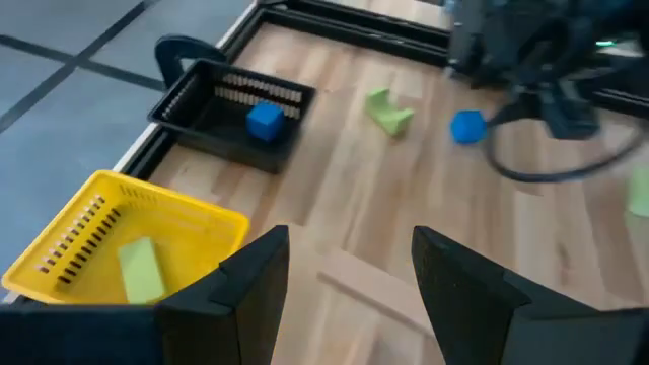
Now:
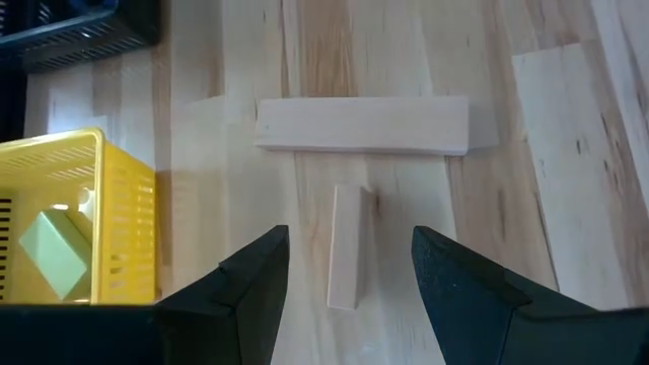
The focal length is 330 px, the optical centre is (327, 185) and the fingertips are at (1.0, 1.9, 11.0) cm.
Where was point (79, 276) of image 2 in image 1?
[155, 297]
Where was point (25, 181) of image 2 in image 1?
[137, 208]
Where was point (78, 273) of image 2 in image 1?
[155, 294]
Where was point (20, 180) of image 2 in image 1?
[134, 205]
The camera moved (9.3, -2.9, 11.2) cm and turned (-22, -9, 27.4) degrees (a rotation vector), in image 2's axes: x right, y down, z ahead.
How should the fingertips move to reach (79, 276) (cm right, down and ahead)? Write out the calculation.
Match in image 1: (155, 297)
Lens distortion: small
Corrected for the turn = (155, 297) rotated by (22, 9, -27.4) degrees = (259, 214)
Disparity in x = 259 − 79 = 180 px
Pixels from centre = 259 − 327 = -68 px
Depth = (focal length × move right − pixels from centre × move ahead) / disparity = (330 × 9.3 − (-68) × 11.2) / 180 = (3069 − (-761.6)) / 180 = 3830.6 / 180 = 21.3 cm
Right of the camera ≈ -16.2 cm
Down from the camera ≈ 6.0 cm
From the fingertips = (right, down, depth) − fingertips = (-16.2, 6.0, 21.3) − (1.0, 1.9, 11.0) = (-17.2, 4.1, 10.3) cm
Between the fingers? no
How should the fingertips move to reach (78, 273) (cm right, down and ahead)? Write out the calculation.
Match in image 1: (155, 294)
Lens distortion: small
Corrected for the turn = (155, 294) rotated by (22, 9, -27.4) degrees = (257, 212)
Disparity in x = 257 − 78 = 179 px
Pixels from centre = 257 − 327 = -70 px
Depth = (focal length × move right − pixels from centre × move ahead) / disparity = (330 × 9.3 − (-70) × 11.2) / 179 = (3069 − (-784)) / 179 = 3853 / 179 = 21.5 cm
Right of the camera ≈ -16.5 cm
Down from the camera ≈ 5.8 cm
From the fingertips = (right, down, depth) − fingertips = (-16.5, 5.8, 21.5) − (1.0, 1.9, 11.0) = (-17.5, 3.9, 10.5) cm
Between the fingers? no
